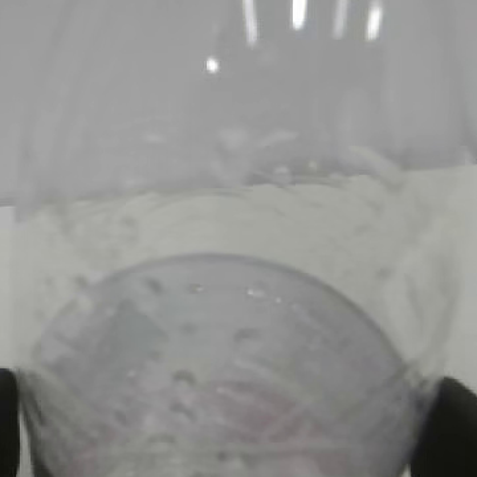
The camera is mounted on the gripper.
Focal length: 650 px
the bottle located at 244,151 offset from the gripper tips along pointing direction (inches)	10.9
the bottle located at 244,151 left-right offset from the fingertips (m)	0.015 right
